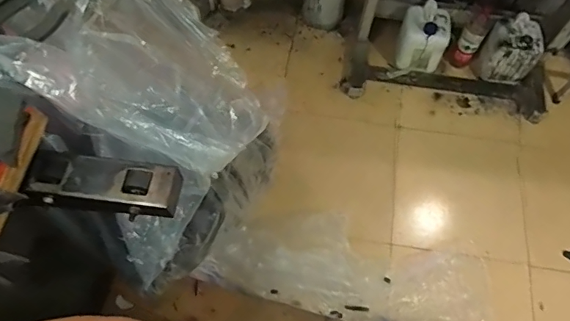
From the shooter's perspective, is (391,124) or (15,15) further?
(391,124)

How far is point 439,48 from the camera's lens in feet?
5.729

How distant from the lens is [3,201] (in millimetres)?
519

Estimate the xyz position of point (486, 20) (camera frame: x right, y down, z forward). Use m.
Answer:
(0.791, -0.546, 1.710)

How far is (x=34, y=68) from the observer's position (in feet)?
1.822

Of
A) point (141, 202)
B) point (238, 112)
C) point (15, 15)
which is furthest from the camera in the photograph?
point (238, 112)

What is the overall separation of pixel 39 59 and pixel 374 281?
3.991 feet

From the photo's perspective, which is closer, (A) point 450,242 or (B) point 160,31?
(B) point 160,31

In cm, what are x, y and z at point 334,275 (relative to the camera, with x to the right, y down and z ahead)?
(16.6, 38.7, 145.5)

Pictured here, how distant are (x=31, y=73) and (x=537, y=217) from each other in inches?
67.18

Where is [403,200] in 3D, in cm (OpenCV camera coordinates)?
(45.7, 15.4, 167.2)

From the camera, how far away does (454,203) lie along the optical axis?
166.4 cm

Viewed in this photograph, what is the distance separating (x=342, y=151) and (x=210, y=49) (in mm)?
1115

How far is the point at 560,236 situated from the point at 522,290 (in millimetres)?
284

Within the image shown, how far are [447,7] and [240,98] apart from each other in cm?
135.8

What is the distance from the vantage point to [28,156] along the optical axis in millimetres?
583

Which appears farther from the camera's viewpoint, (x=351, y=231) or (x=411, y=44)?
(x=411, y=44)

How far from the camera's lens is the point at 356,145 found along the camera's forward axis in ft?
5.821

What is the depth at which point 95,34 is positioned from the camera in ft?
2.153

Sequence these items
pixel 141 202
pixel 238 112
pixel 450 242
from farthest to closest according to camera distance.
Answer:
pixel 450 242 → pixel 238 112 → pixel 141 202

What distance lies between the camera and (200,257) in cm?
95.5

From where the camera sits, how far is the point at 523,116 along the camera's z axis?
180.7 centimetres

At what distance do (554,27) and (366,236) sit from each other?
110.4 cm
